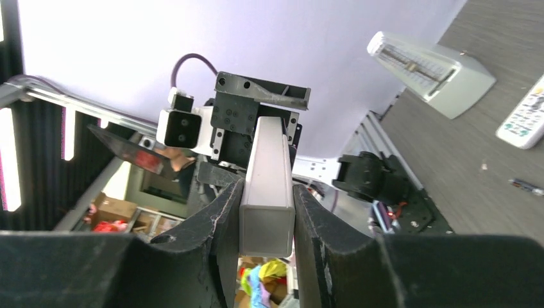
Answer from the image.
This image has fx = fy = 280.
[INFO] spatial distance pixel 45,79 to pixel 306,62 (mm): 715
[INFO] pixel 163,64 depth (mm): 728
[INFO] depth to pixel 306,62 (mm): 728
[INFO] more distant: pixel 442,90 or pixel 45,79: pixel 45,79
